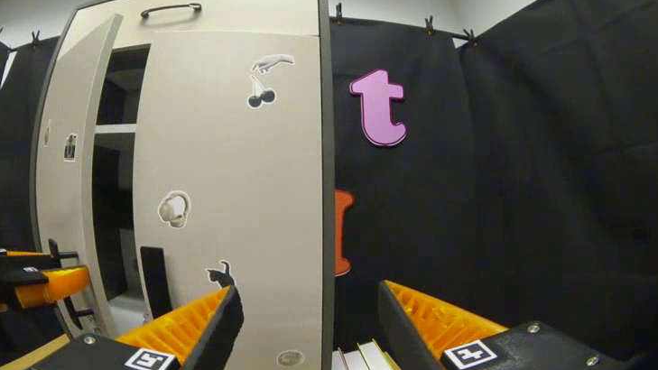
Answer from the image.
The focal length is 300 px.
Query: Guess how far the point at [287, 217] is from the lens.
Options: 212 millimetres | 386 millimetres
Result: 386 millimetres
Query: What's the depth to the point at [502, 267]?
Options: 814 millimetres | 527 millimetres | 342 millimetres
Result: 814 millimetres
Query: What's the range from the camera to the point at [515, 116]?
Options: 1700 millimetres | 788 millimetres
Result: 788 millimetres
